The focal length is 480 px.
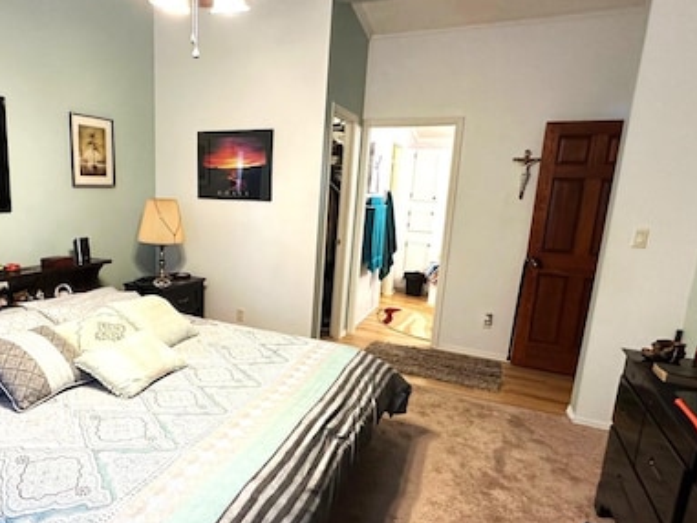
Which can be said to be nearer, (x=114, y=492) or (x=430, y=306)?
(x=114, y=492)

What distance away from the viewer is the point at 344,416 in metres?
1.94

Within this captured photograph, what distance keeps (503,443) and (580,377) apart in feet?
2.45

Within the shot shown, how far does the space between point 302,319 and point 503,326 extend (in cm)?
182

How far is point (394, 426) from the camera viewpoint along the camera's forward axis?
2949mm

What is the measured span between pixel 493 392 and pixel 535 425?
0.50m

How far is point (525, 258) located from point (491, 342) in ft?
2.59

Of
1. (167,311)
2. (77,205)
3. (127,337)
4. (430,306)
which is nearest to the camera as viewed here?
(127,337)

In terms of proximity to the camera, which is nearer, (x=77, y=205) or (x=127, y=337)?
(x=127, y=337)

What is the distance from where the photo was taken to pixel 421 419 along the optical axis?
308 cm

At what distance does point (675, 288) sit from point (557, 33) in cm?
210

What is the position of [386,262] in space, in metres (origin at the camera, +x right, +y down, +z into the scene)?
(0.39, 0.02, 5.83)

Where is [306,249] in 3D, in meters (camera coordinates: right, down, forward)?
(-0.34, -0.09, 3.56)

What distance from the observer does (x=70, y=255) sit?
9.84 feet

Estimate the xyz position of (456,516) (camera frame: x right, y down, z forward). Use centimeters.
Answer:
(45, 113, 221)

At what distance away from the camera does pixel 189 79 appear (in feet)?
11.8

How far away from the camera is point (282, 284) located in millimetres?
3654

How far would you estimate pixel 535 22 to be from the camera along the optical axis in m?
4.01

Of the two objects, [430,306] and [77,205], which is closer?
[77,205]

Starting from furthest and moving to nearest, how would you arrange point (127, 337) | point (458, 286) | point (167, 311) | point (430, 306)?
point (430, 306), point (458, 286), point (167, 311), point (127, 337)

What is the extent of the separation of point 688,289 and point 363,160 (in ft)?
8.33

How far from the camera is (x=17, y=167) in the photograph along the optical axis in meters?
2.62

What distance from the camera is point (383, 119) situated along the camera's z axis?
4.38 m
